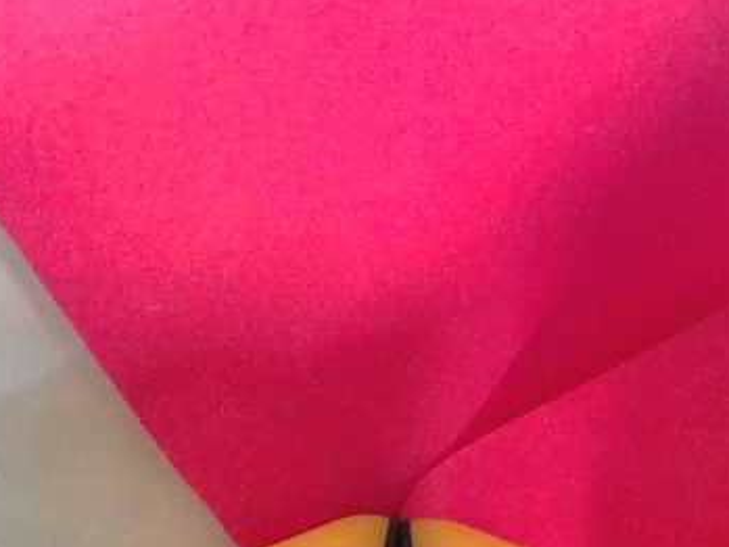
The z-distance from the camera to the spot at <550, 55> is 9 cm.
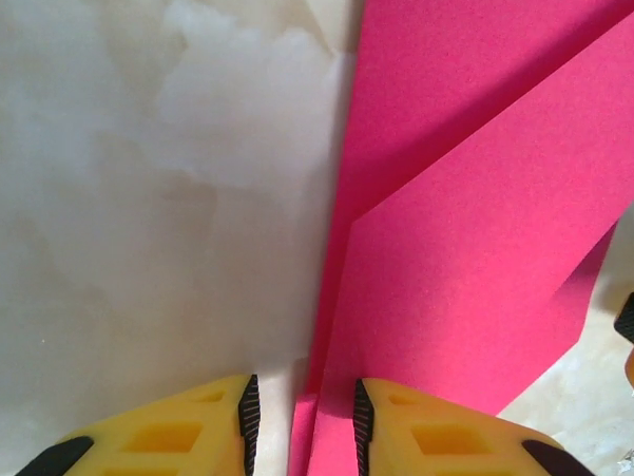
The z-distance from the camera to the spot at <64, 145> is 7 cm.
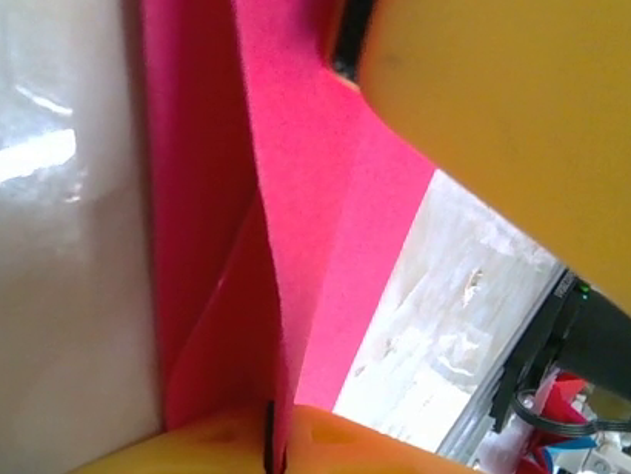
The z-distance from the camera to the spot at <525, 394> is 44 cm.
